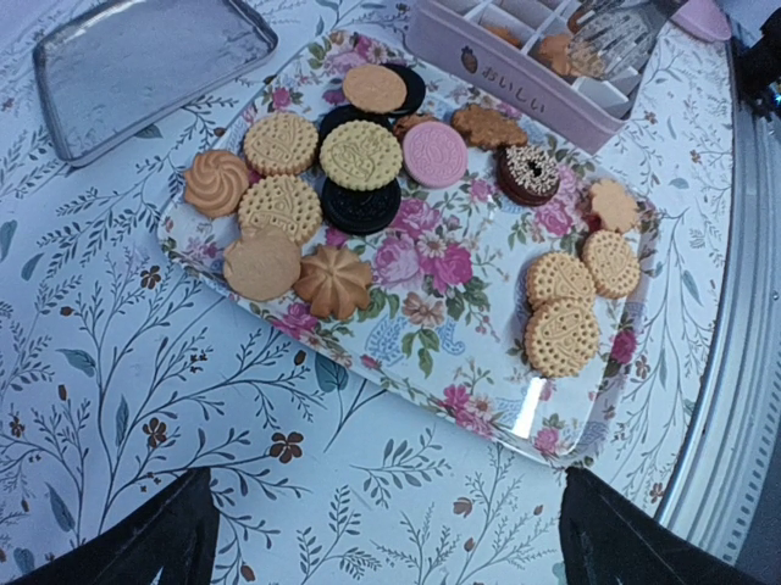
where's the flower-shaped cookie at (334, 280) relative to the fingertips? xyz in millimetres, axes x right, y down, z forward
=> (-28, -55, 126)
